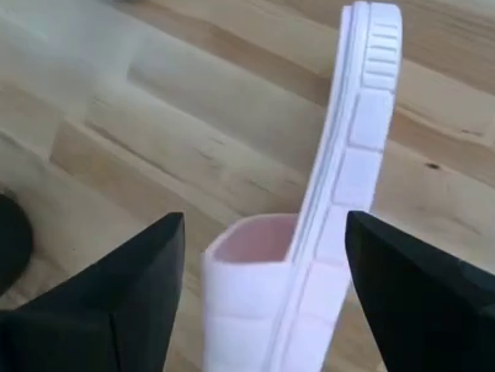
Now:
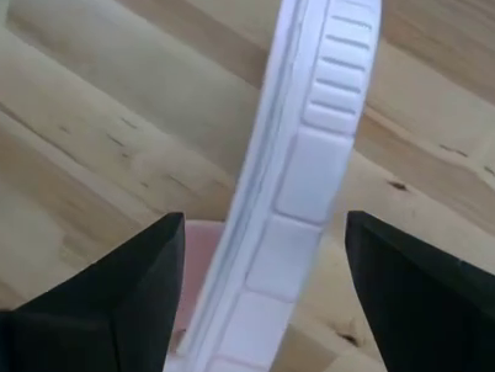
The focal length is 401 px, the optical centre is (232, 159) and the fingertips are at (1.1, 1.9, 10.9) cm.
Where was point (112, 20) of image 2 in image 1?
[208, 67]
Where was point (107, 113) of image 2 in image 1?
[201, 136]
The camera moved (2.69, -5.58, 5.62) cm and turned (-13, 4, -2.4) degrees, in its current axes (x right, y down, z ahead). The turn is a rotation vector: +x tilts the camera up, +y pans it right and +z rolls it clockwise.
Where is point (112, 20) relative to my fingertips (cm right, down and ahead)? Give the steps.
Match in image 1: (208, 67)
Lens distortion: small
With the camera's turn undone = (208, 67) rotated by (13, -4, 2.4) degrees = (183, -39)
Disparity in x = 183 - 112 = 71 px
Pixels from centre = 183 - 232 = -49 px
Depth = (focal length * move right - pixels from centre * move ahead) / disparity = (401 * 2.69 - (-49) * 5.62) / 71 = (1078.69 - (-275.38)) / 71 = 1354.07 / 71 = 19.1 cm
Right of the camera = (x - centre x) * depth / focal length = (112 - 232) * 19.1 / 401 = -5.7 cm
Down from the camera = (y - centre y) * depth / focal length = (20 - 159) * 19.1 / 401 = -6.6 cm
From the fingertips = (right, down, depth) - fingertips = (-5.7, -6.6, 19.1) - (1.1, 1.9, 10.9) = (-6.8, -8.5, 8.2) cm
Between the fingers? no
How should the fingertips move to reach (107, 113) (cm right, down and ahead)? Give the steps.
Match in image 1: (201, 136)
Lens distortion: small
With the camera's turn undone = (201, 136) rotated by (13, -4, 2.4) degrees = (174, 39)
Disparity in y = 39 - 113 = -74 px
Pixels from centre = 39 - 159 = -120 px
Depth = (focal length * move down - pixels from centre * move ahead) / disparity = (401 * (-5.58) - (-120) * 5.62) / (-74) = (-2237.58 - (-674.4)) / (-74) = -1563.18 / (-74) = 21.1 cm
Right of the camera = (x - centre x) * depth / focal length = (107 - 232) * 21.1 / 401 = -6.6 cm
Down from the camera = (y - centre y) * depth / focal length = (113 - 159) * 21.1 / 401 = -2.4 cm
From the fingertips = (right, down, depth) - fingertips = (-6.6, -2.4, 21.1) - (1.1, 1.9, 10.9) = (-7.7, -4.3, 10.2) cm
Between the fingers? no
